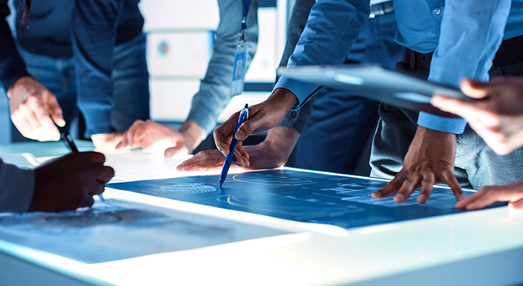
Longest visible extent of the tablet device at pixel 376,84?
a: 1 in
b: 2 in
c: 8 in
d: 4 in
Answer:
c
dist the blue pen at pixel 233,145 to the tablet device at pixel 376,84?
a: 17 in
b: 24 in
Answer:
a
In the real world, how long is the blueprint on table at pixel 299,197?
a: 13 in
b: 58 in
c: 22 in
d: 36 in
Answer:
c
